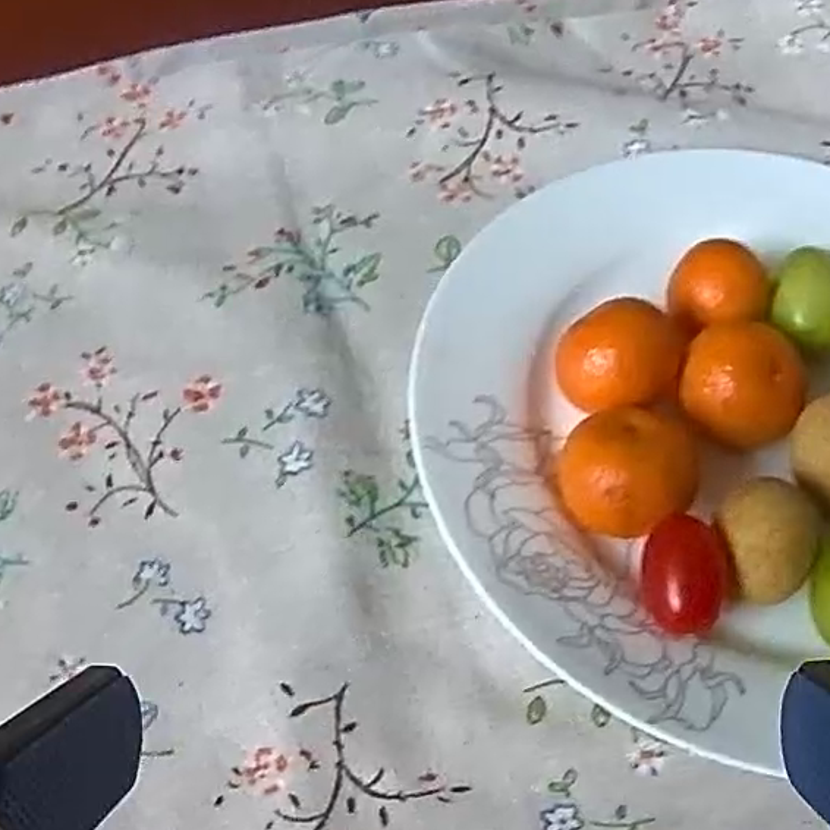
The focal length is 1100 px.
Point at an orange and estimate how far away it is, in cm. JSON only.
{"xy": [742, 371], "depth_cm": 26.7}
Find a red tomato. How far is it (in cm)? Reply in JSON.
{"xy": [685, 569], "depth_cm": 23.8}
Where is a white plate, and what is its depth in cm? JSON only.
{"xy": [604, 232], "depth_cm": 32.4}
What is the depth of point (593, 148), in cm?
35.6
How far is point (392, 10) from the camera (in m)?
0.382
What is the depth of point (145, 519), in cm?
26.8
